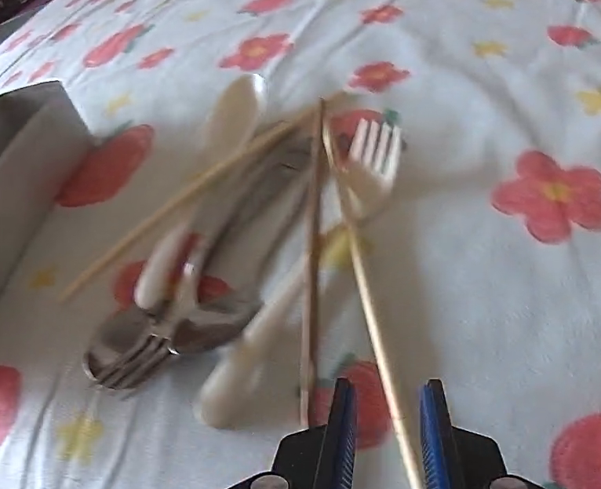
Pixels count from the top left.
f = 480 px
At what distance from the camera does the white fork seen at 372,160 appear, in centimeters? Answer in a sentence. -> The white fork seen at 372,160 sits 21.9cm from the camera.
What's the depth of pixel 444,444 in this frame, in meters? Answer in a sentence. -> The estimated depth of pixel 444,444 from the camera is 0.088m.
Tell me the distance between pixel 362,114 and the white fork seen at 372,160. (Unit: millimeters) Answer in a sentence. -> Between pixel 362,114 and the white fork seen at 372,160, the distance is 55mm.
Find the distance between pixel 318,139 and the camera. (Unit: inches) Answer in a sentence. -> The estimated depth of pixel 318,139 from the camera is 10.0in.
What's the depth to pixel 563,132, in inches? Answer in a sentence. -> The camera is separated from pixel 563,132 by 8.5in.
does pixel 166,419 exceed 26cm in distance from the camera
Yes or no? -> No
